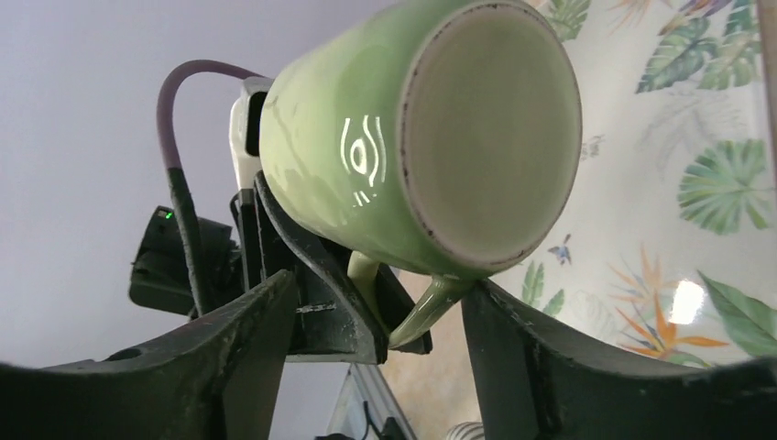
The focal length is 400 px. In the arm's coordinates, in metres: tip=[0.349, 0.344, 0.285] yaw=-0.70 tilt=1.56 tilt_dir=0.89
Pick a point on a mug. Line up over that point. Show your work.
Mug: pixel (421, 124)
Spot straight below the gripper: (746, 382)
Error right in the picture ≈ 0.069 m, ignoring height (the point only appears left of the landing spot because of the viewpoint)
Error up in the picture ≈ -0.004 m
Picture right, in the arm's axes = (cos(yaw), sin(yaw)) = (cos(-0.70), sin(-0.70)) = (0.765, -0.644)
Picture up, in the arm's axes = (-sin(yaw), cos(yaw)) = (0.644, 0.765)
Move = error right · picture right + error up · picture up = 0.069 · (0.765, -0.644) + (-0.004) · (0.644, 0.765) = (0.050, -0.047) m
Goal = tip + move = (0.349, 0.344) + (0.050, -0.047) = (0.399, 0.297) m
Distance to move = √(0.050² + (-0.047)²) = 0.069 m
Lined up to begin with (within 0.02 m)? 0.069 ≥ 0.02, so no
